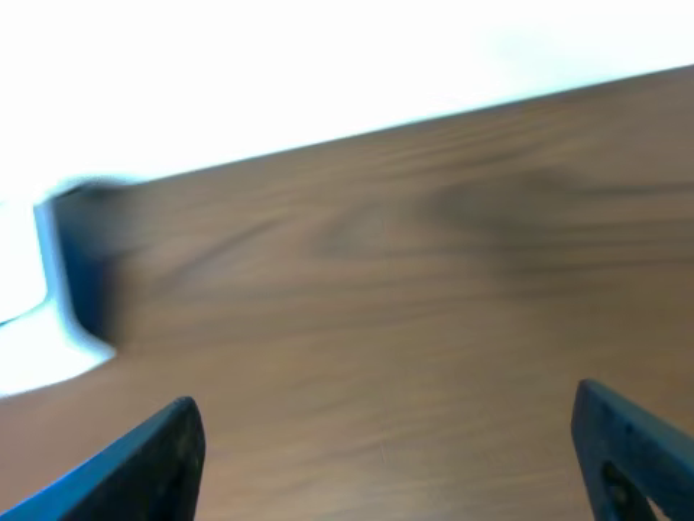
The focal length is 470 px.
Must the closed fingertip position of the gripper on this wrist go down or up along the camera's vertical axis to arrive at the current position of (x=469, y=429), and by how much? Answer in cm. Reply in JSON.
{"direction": "down", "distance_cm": 7.0}

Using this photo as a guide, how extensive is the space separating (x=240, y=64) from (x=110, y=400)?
259 millimetres

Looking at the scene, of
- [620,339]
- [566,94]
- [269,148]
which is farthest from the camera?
[269,148]

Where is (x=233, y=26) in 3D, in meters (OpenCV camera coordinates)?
(-0.069, -0.142, 0.288)

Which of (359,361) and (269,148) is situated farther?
(269,148)

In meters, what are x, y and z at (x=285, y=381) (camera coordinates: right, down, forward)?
(-0.042, 0.083, 0.327)

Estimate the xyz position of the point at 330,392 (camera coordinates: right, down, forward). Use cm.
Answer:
(-1.1, 8.9, 31.7)

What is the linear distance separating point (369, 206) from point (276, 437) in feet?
0.58

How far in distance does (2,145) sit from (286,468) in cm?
32.8

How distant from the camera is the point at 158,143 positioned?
1.269ft

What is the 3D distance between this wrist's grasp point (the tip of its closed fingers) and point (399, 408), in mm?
217

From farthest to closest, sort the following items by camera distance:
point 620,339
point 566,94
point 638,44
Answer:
point 566,94 > point 638,44 > point 620,339

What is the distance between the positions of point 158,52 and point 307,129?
0.394 feet

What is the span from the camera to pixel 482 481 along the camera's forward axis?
0.898 feet

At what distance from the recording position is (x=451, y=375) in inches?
11.80

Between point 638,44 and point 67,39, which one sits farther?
point 638,44

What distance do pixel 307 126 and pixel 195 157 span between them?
102mm

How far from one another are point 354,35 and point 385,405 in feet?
0.78

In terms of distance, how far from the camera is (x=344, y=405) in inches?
12.25

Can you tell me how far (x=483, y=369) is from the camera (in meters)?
0.30

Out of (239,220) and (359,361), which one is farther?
(239,220)

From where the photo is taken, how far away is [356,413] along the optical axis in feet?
1.01

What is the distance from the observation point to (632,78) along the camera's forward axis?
1.119 ft

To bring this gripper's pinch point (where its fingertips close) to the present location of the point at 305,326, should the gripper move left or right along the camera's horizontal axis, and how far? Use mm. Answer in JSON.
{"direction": "left", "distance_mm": 35}

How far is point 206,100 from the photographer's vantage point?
0.34 metres

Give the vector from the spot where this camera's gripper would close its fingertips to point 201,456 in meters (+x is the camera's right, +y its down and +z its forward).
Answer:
(-0.035, 0.005, 0.002)

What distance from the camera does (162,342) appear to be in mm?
364
